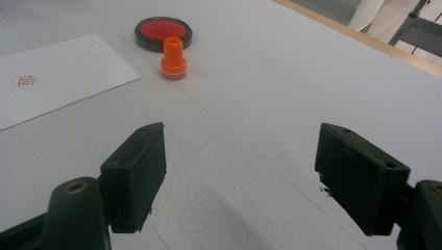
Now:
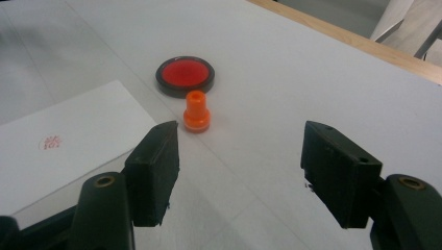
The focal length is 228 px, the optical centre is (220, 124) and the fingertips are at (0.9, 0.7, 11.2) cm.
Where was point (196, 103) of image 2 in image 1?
[173, 46]
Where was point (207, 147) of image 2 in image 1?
[183, 91]
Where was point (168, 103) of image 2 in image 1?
[146, 56]
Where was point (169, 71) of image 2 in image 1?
[148, 27]
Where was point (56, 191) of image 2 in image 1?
[31, 120]
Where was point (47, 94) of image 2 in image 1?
[20, 41]
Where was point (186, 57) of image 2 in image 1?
[165, 18]
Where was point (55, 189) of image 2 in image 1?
[30, 118]
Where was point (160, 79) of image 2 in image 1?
[138, 33]
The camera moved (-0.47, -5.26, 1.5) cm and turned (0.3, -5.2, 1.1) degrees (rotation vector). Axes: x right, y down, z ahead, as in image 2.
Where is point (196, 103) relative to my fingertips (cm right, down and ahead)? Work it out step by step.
Match in image 1: (173, 46)
Lens distortion: small
Without the rotation = (173, 46) rotated by (-0.3, 5.2, -1.1) degrees = (193, 49)
Shift in y = 49 - 103 = -54 px
Pixels from centre = 49 - 124 = -75 px
Depth = (focal length * move down - pixels from centre * move ahead) / shift = (228 * (-5.26) - (-75) * 1.5) / (-54) = (-1199.28 - (-112.5)) / (-54) = -1086.78 / (-54) = 20.1 cm
Right of the camera = (x - centre x) * depth / focal length = (196 - 220) * 20.1 / 228 = -2.1 cm
Down from the camera = (y - centre y) * depth / focal length = (103 - 124) * 20.1 / 228 = -1.9 cm
Offset = (right, down, depth) - fingertips = (-2.1, -1.9, 20.1) - (0.9, 0.7, 11.2) = (-3.0, -2.6, 8.9) cm
Between the fingers? no
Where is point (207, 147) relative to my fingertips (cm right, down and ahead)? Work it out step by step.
Match in image 1: (183, 91)
Lens distortion: small
Without the rotation = (183, 91) rotated by (-0.3, 5.2, -1.1) degrees = (203, 93)
Shift in y = 93 - 147 = -54 px
Pixels from centre = 93 - 124 = -31 px
Depth = (focal length * move down - pixels from centre * move ahead) / shift = (228 * (-5.26) - (-31) * 1.5) / (-54) = (-1199.28 - (-46.5)) / (-54) = -1152.78 / (-54) = 21.3 cm
Right of the camera = (x - centre x) * depth / focal length = (207 - 220) * 21.3 / 228 = -1.2 cm
Down from the camera = (y - centre y) * depth / focal length = (147 - 124) * 21.3 / 228 = 2.1 cm
Offset = (right, down, depth) - fingertips = (-1.2, 2.1, 21.3) - (0.9, 0.7, 11.2) = (-2.1, 1.4, 10.1) cm
Between the fingers? no
